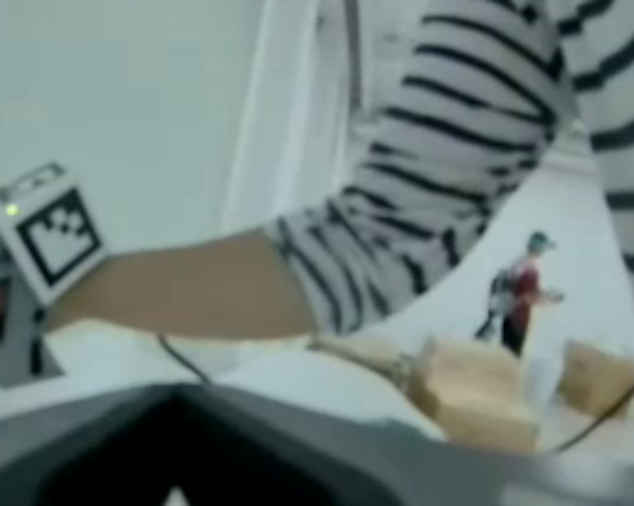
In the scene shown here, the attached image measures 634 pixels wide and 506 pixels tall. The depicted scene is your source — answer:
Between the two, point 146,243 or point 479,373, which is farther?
point 479,373

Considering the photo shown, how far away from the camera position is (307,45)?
1274mm

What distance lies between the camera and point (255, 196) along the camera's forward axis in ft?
4.104

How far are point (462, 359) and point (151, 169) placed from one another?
2.057 meters

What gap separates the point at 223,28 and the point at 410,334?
10.925 ft

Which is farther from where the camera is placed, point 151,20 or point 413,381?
point 413,381

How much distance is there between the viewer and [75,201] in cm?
19.9

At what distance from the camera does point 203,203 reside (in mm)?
1052

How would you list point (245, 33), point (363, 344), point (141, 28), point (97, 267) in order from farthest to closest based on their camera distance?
point (363, 344) → point (245, 33) → point (141, 28) → point (97, 267)

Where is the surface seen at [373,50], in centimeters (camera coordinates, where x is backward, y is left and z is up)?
(-255.5, -48.2, 140.8)

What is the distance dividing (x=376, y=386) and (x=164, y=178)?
1.042m

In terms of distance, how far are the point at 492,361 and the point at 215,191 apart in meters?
1.891

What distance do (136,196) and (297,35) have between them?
91.0cm

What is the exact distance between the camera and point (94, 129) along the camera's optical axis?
52.7cm

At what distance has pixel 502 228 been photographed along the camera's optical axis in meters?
3.710

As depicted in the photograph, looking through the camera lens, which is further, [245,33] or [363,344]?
[363,344]

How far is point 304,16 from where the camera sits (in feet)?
4.048

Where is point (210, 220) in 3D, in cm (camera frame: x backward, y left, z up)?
(-114.3, 32.6, 9.8)

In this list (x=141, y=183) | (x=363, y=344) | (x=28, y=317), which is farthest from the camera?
(x=363, y=344)

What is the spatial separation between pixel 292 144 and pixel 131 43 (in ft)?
2.515

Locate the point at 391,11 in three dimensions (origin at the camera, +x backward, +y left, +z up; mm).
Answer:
(-2285, -590, 1547)

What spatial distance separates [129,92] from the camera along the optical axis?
1.949 feet

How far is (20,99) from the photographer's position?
0.361 m
